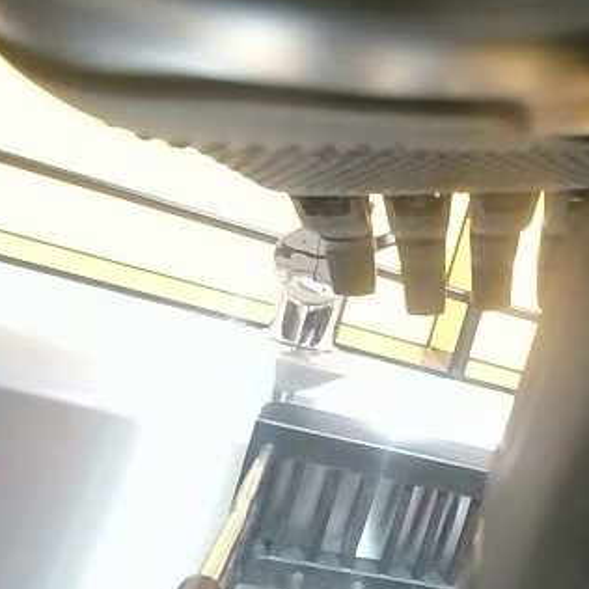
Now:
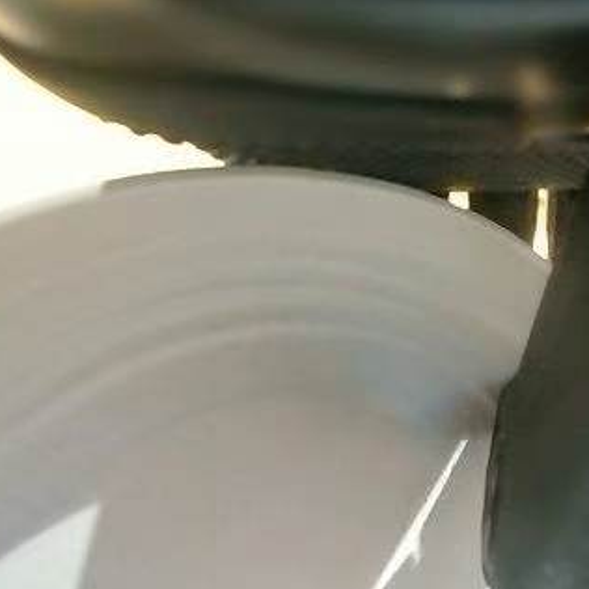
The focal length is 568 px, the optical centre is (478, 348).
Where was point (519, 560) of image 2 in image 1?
on the gripper
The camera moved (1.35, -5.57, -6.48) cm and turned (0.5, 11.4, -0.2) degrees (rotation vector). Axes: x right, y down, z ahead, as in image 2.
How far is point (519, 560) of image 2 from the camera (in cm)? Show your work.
Same point in image 1: it moves with the camera, so can't triangulate
Estimated depth ≈ 8.2 cm
